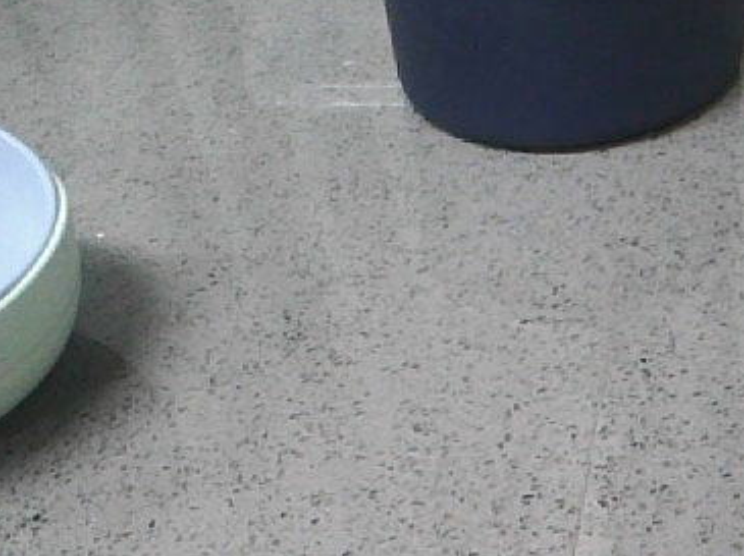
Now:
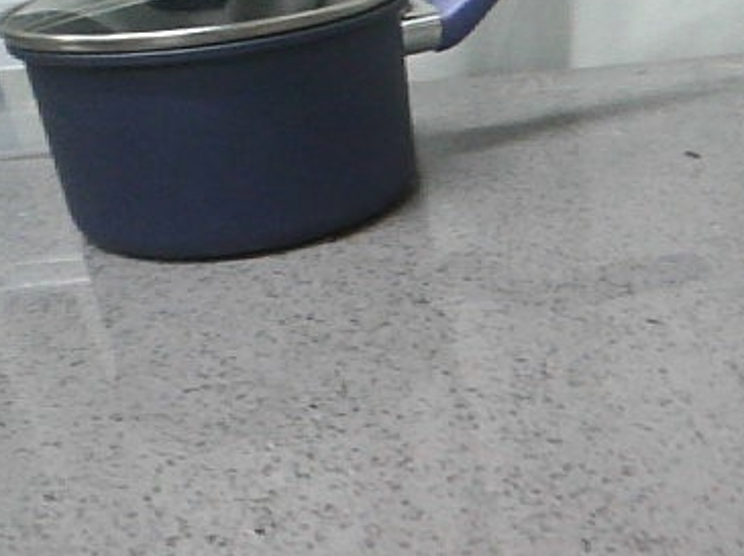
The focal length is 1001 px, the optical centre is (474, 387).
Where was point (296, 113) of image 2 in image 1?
[642, 12]
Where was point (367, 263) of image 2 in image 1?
[691, 175]
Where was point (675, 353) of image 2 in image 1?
out of view
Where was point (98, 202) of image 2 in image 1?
[433, 82]
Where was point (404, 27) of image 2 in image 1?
out of view
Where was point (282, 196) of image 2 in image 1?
[613, 95]
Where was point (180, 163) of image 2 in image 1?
[519, 59]
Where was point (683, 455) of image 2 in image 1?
out of view
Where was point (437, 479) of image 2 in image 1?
out of view
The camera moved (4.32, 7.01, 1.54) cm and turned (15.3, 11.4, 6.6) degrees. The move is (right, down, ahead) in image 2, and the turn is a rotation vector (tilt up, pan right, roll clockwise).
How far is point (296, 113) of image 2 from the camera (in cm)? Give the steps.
In image 1: (642, 12)
Lens distortion: small
With the camera's turn undone = (642, 12) rotated by (-15.3, -11.4, -6.6) degrees = (410, 293)
Disparity in y = 293 - 113 = 180 px
Pixels from centre = 293 - 387 = -94 px
Depth = (focal length * move down - pixels from centre * move ahead) / disparity = (1001 * 7.01 - (-94) * 1.54) / 180 = (7017.01 - (-144.76)) / 180 = 7161.77 / 180 = 39.8 cm
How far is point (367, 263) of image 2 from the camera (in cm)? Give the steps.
In image 1: (691, 175)
Lens distortion: small
With the camera's turn undone = (691, 175) rotated by (-15.3, -11.4, -6.6) degrees = (476, 436)
Disparity in y = 436 - 263 = 173 px
Pixels from centre = 436 - 387 = 49 px
Depth = (focal length * move down - pixels from centre * move ahead) / disparity = (1001 * 7.01 - 49 * 1.54) / 173 = (7017.01 - 75.46) / 173 = 6941.55 / 173 = 40.1 cm
